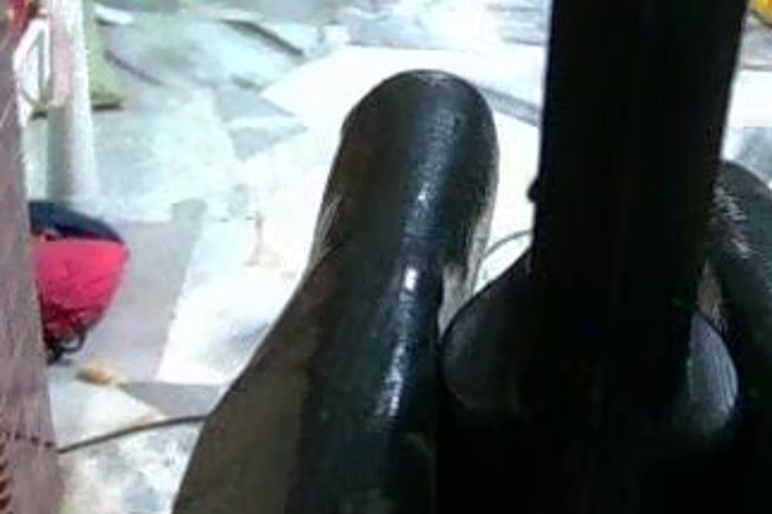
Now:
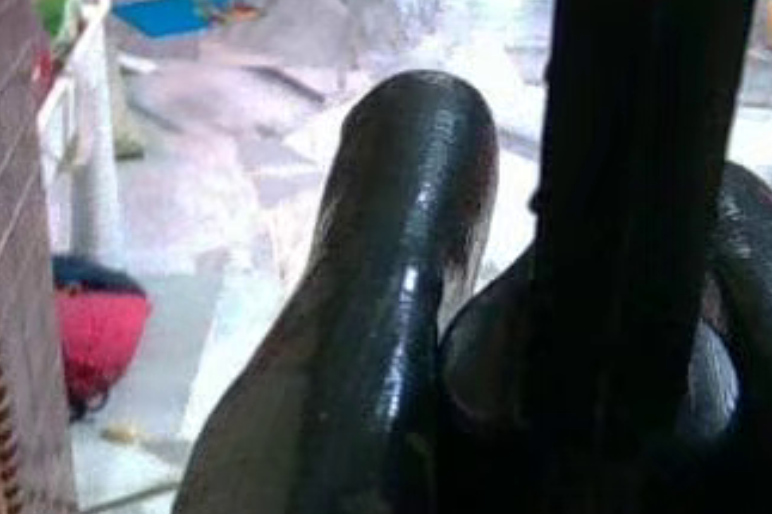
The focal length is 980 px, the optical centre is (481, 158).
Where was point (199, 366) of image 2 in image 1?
[176, 312]
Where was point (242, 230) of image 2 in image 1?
[218, 181]
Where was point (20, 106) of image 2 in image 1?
out of view
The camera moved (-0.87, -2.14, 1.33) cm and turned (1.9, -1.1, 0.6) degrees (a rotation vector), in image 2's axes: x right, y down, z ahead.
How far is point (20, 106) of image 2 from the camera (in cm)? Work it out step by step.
Match in image 1: out of view, so can't triangulate
Depth ≈ 67.3 cm
